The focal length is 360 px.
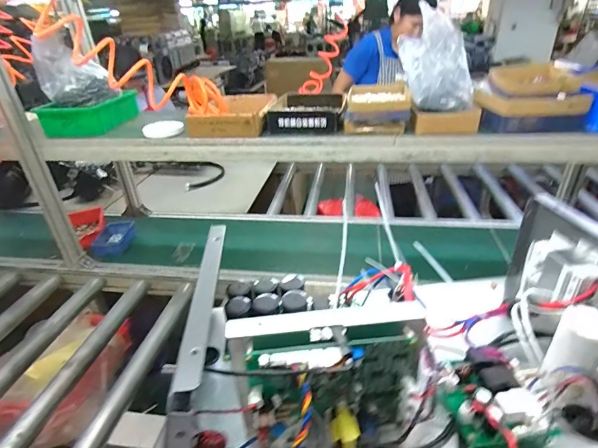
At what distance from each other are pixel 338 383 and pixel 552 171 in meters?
1.794

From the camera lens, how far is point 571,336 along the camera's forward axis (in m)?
0.370

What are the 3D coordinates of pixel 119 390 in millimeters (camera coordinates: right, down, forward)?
(-382, 356, 770)

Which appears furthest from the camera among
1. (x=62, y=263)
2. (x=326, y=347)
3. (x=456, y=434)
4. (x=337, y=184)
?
(x=337, y=184)

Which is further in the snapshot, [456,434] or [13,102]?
[13,102]

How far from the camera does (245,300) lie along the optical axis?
47.0cm

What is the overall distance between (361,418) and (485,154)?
656 mm

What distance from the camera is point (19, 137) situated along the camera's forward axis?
3.080 feet

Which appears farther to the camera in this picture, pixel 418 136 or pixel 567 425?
pixel 418 136

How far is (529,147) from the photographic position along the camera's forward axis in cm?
78.7

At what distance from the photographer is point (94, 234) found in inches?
47.91

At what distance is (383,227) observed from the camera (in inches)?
49.71

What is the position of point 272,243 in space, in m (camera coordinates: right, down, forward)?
(-0.093, 0.066, 1.244)

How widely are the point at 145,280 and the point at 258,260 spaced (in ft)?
1.143

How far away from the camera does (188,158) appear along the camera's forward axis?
3.035 feet

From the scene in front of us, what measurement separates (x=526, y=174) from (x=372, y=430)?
174.4 cm

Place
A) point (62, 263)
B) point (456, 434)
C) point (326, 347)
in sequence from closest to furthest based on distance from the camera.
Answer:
1. point (326, 347)
2. point (456, 434)
3. point (62, 263)

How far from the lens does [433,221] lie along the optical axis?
1267 mm

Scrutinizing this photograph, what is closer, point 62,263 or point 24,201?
point 62,263

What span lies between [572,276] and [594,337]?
9.0 centimetres

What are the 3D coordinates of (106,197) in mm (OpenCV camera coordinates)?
(-844, -118, 1577)

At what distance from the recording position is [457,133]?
2.618ft

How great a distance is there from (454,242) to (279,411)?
1.071m
